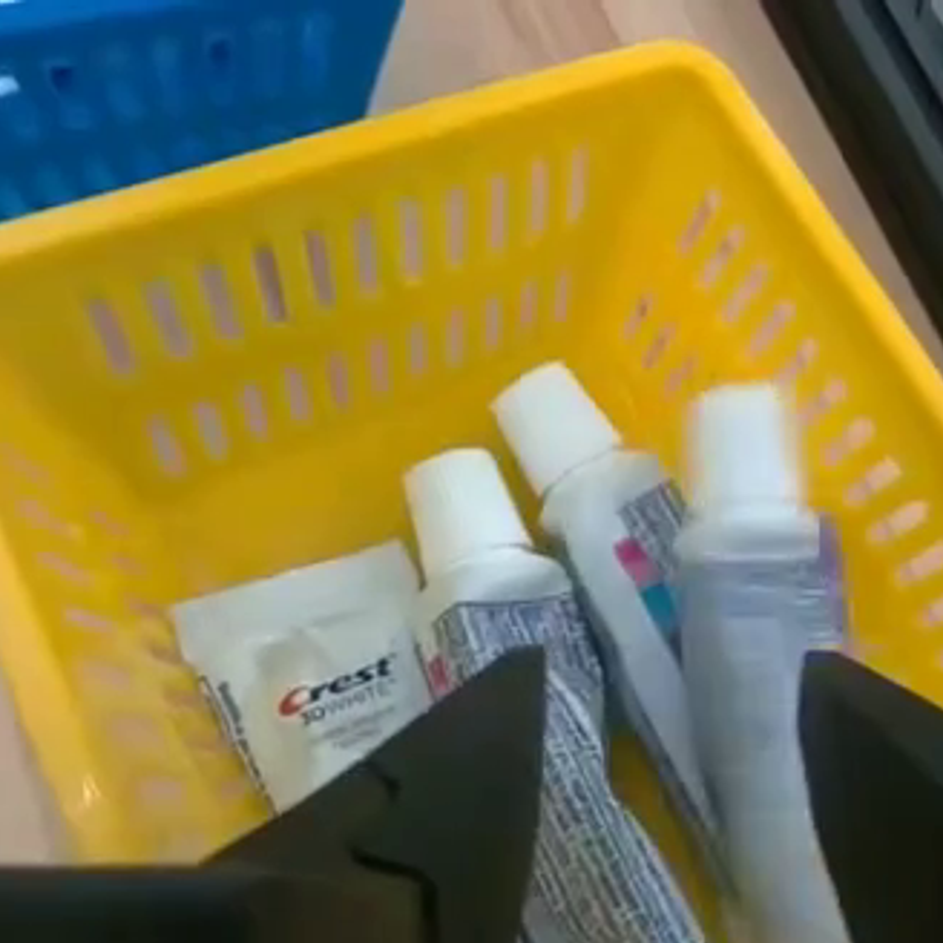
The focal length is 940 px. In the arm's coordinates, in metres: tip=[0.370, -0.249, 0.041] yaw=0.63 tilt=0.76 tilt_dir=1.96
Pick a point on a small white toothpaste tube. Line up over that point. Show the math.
Small white toothpaste tube: pixel (297, 642)
Where the gripper would land: (624, 728)
Gap right in the picture ≈ -0.049 m
Gap up in the picture ≈ 0.011 m
Picture right, in the arm's axes = (cos(yaw), sin(yaw)) = (cos(0.63), sin(0.63)) = (0.808, 0.589)
Picture up, in the arm's axes = (-sin(yaw), cos(yaw)) = (-0.589, 0.808)
Move = gap right * picture right + gap up * picture up = -0.049 * (0.808, 0.589) + 0.011 * (-0.589, 0.808) = (-0.046, -0.020) m
New position = tip + move = (0.370, -0.249) + (-0.046, -0.020) = (0.324, -0.269) m
Distance to move = sqrt((-0.046)^2 + (-0.020)^2) = 0.050 m
Lined up before the move (within 0.02 m)? 0.050 >= 0.02, so no
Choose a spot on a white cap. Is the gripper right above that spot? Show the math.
White cap: pixel (559, 429)
Where the gripper would land: (624, 728)
Gap right in the picture ≈ -0.011 m
Gap up in the picture ≈ 0.045 m
Picture right, in the arm's axes = (cos(yaw), sin(yaw)) = (cos(0.63), sin(0.63)) = (0.808, 0.589)
Picture up, in the arm's axes = (-sin(yaw), cos(yaw)) = (-0.589, 0.808)
Move = gap right * picture right + gap up * picture up = -0.011 * (0.808, 0.589) + 0.045 * (-0.589, 0.808) = (-0.035, 0.030) m
New position = tip + move = (0.370, -0.249) + (-0.035, 0.030) = (0.335, -0.219) m
Distance to move = sqrt((-0.035)^2 + 0.030^2) = 0.046 m
Lined up (within 0.02 m)? 0.046 >= 0.02, so no
